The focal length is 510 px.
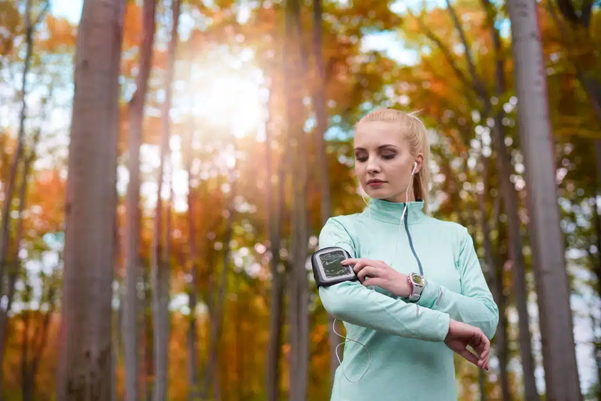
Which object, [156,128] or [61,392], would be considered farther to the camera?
[156,128]

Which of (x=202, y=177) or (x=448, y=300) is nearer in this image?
(x=448, y=300)

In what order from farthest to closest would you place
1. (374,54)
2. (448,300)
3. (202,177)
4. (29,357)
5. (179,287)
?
(29,357), (179,287), (202,177), (374,54), (448,300)

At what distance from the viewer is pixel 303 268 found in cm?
970

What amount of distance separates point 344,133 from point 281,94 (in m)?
1.79

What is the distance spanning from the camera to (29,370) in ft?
64.7

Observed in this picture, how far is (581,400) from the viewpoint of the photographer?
3.93 m

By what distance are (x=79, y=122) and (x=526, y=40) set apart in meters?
3.48

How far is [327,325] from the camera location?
44.9ft

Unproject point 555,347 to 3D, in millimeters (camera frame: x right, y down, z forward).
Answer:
(1953, 1131, 3918)

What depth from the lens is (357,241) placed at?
63.8 inches

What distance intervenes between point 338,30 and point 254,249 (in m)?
7.28

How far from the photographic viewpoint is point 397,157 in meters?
1.60

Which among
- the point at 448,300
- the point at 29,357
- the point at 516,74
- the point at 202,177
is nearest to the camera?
the point at 448,300

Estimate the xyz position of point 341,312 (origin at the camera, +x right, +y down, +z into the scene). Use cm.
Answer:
(11, 30, 137)

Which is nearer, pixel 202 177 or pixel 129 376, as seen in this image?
pixel 129 376

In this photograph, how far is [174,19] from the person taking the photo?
320 inches

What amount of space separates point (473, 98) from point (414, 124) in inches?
322

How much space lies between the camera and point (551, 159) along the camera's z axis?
13.6 ft

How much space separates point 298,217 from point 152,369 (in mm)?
15099

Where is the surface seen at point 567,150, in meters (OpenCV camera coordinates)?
(6.25, -1.16, 11.98)

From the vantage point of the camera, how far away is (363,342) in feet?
4.95

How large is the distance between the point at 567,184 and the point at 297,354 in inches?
343
